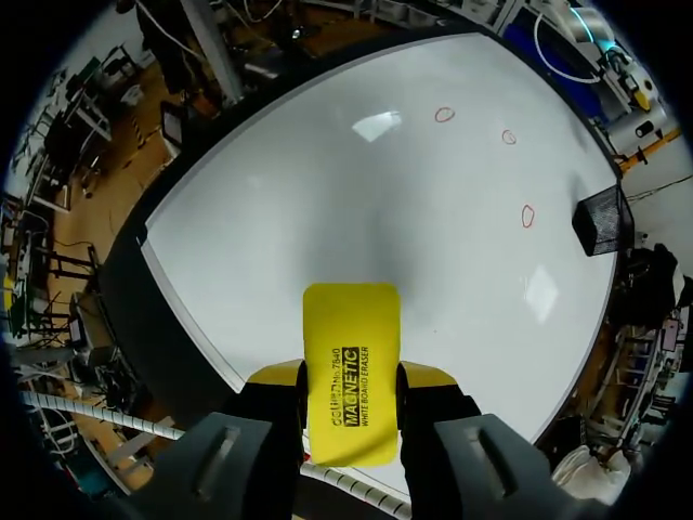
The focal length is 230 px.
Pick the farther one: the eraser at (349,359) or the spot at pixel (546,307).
the spot at pixel (546,307)
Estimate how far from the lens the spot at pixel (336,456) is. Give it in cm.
8.5 centimetres
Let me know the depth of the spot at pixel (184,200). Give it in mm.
197 millimetres
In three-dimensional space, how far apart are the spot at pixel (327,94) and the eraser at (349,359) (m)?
0.281 metres
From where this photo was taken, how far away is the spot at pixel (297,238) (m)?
0.197 metres
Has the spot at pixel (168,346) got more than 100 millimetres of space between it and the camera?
yes
